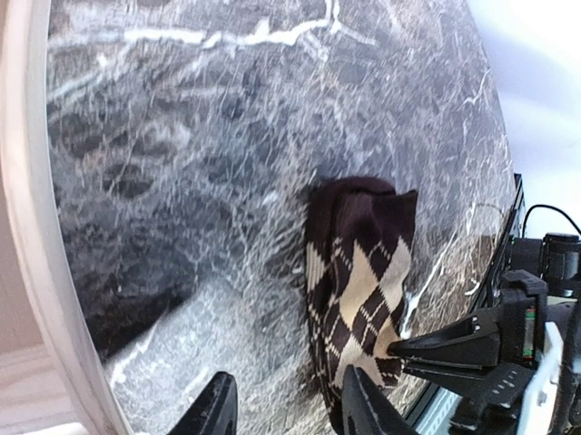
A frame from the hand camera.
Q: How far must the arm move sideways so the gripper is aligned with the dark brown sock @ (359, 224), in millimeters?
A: right by 40 millimeters
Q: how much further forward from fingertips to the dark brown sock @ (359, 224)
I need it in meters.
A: 0.091 meters
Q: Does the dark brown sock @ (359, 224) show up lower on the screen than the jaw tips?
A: no
